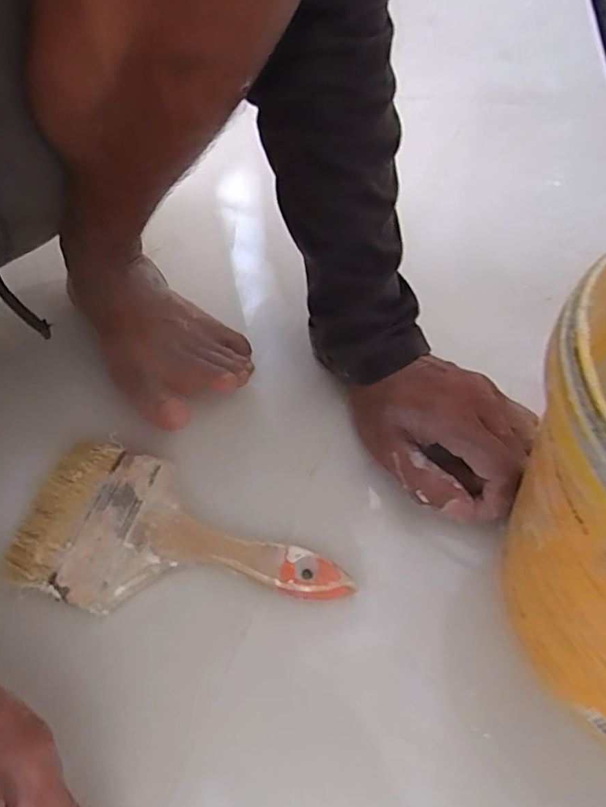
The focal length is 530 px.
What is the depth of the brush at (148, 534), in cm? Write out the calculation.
Edge pixels: (44, 478), (350, 595)
Actual size across the line of sight ≈ 20.1 cm
Apparent size = √((350 − 44)² + (595 − 478)²) = 328 px
Distance = focal length × actual size / apparent size = 530 × 20.1 / 328 = 32.5 cm
